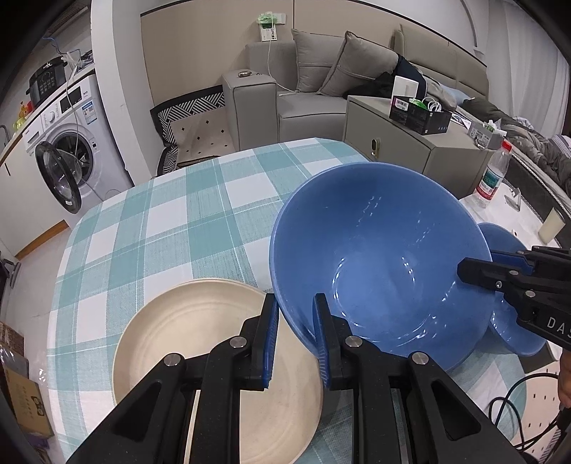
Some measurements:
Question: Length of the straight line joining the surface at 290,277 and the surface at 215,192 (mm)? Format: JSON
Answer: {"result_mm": 274}

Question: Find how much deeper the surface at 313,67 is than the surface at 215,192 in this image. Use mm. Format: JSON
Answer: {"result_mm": 661}

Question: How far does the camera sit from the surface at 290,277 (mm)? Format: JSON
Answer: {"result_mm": 144}

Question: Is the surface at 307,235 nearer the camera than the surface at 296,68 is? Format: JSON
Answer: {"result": true}

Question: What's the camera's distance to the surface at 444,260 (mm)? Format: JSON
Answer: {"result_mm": 164}

